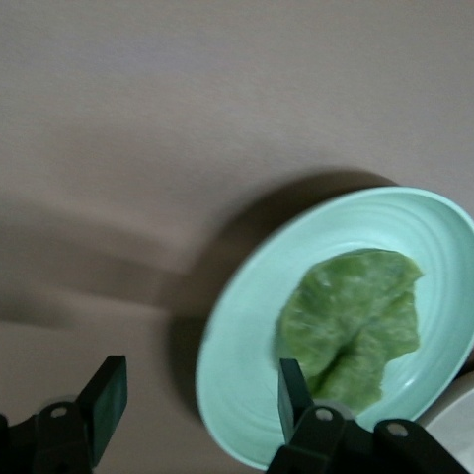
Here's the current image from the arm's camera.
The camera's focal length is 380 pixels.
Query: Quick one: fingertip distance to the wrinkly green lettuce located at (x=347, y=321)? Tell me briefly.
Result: The wrinkly green lettuce located at (x=347, y=321) is located 10.7 centimetres from the end effector's fingertips.
